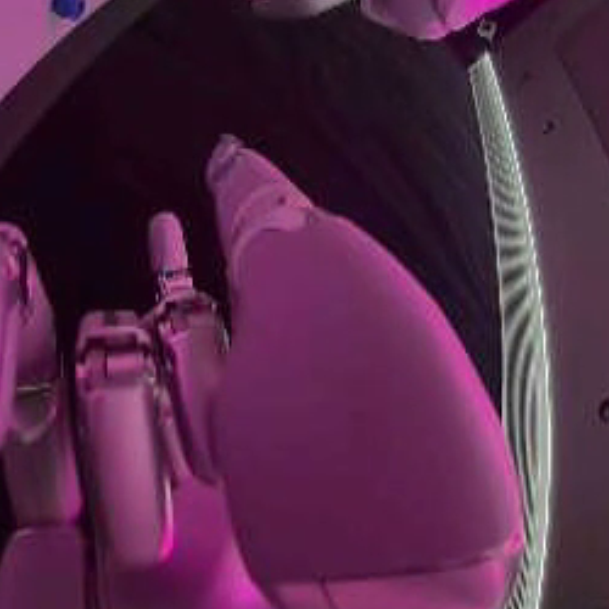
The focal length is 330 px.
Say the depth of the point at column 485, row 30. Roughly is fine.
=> Roughly 2.2m.
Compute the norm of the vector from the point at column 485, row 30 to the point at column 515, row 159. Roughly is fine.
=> I'd say 1.2m.
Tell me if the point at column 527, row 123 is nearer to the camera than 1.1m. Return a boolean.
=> False
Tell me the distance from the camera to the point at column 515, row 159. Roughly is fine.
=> The depth is 1.8m.
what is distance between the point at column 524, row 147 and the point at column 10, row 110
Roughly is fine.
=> About 2.4m.
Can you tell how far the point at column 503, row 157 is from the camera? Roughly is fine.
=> It's roughly 1.9m from the lens.
